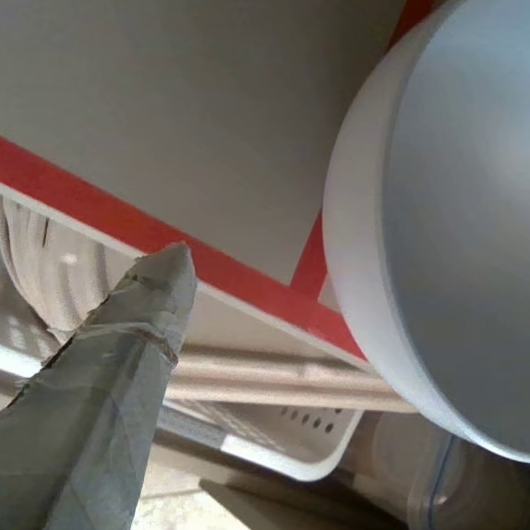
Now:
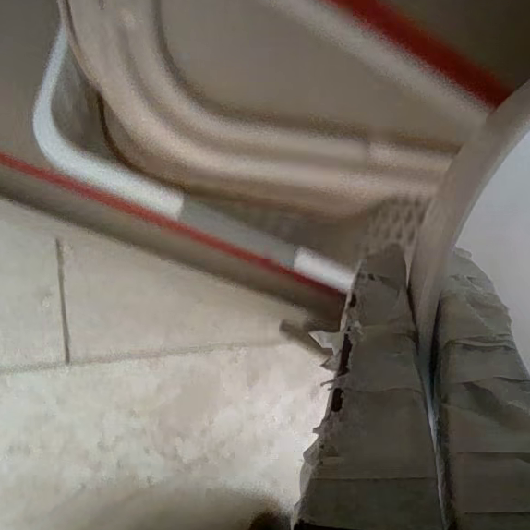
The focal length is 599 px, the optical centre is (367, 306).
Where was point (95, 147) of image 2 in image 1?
[18, 336]
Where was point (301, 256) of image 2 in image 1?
[229, 438]
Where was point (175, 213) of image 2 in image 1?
hidden
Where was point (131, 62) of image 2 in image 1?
[69, 297]
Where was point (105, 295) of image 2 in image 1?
hidden
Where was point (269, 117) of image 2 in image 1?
[206, 345]
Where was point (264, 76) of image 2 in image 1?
[203, 307]
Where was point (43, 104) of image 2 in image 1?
out of view
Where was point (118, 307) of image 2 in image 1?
hidden
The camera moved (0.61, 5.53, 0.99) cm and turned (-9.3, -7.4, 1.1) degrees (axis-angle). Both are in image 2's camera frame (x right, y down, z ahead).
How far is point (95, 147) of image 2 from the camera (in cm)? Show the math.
Same point in image 1: (18, 336)
Lens distortion: small
Without the rotation = (18, 336) rotated by (9.3, 7.4, -1.1) degrees = (113, 245)
Parallax in y = 245 − 147 = 98 px
Pixels from centre = 245 − 306 = -61 px
Depth = (focal length × move down − pixels from centre × move ahead) ÷ parallax = (599 × 5.53 − (-61) × 0.99) ÷ 98 = (3312.47 − (-60.39)) ÷ 98 = 3372.86 ÷ 98 = 34.4 cm
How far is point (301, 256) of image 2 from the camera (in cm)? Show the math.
Same point in image 1: (229, 438)
Lens distortion: small
Without the rotation = (229, 438) rotated by (9.3, 7.4, -1.1) degrees = (312, 339)
Parallax in y = 339 − 256 = 83 px
Pixels from centre = 339 − 306 = 33 px
Depth = (focal length × move down − pixels from centre × move ahead) ÷ parallax = (599 × 5.53 − 33 × 0.99) ÷ 83 = (3312.47 − 32.67) ÷ 83 = 3279.8 ÷ 83 = 39.5 cm
